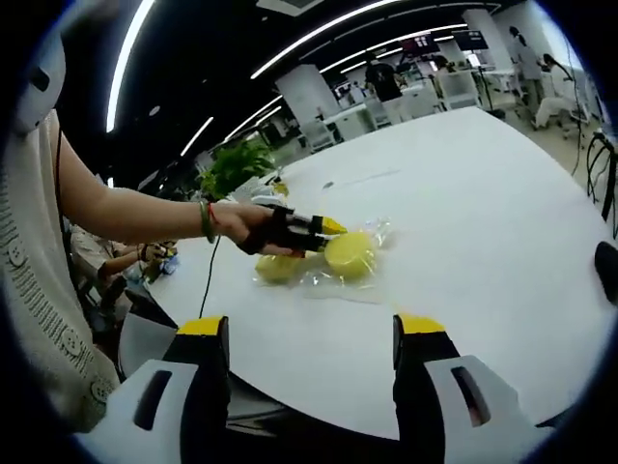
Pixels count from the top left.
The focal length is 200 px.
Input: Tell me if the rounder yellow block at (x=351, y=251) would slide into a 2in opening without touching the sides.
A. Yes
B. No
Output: B
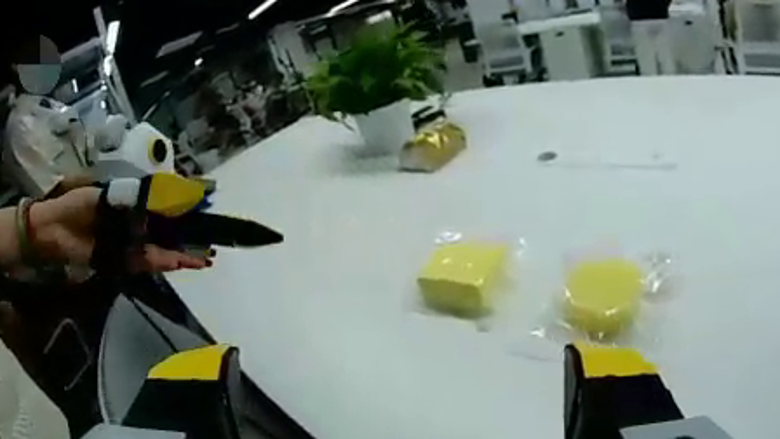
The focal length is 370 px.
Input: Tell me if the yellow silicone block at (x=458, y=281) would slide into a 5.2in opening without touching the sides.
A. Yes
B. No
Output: A
